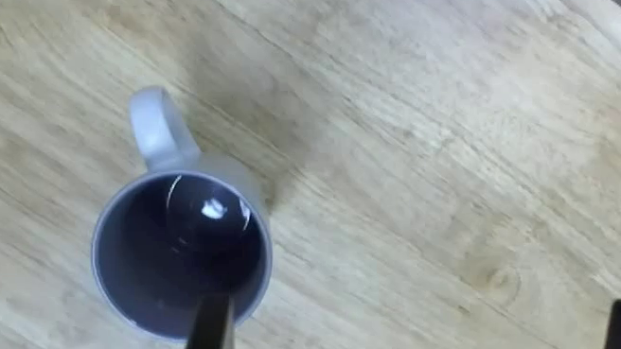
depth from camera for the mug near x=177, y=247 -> 43.0 cm
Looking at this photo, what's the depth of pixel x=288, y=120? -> 44.0 cm
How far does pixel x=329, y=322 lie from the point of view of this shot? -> 46.2 cm
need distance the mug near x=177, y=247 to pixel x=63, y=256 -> 8.2 cm
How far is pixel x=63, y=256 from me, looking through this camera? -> 45.0 cm
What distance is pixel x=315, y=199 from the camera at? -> 44.8 cm
